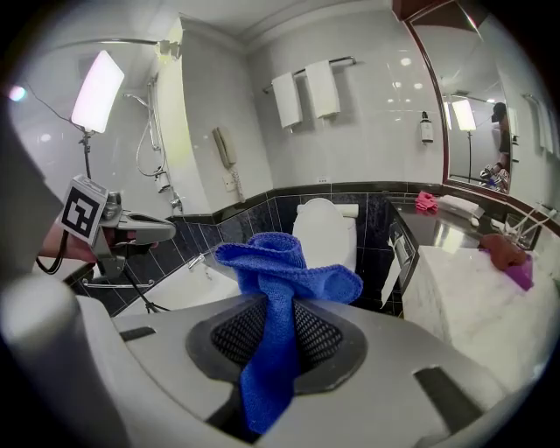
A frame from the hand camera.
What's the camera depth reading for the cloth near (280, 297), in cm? 9.3
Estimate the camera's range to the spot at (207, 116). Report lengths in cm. 51.8
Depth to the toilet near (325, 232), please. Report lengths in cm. 73.5
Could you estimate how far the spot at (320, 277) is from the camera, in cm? 9.5
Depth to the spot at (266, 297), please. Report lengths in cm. 9.4
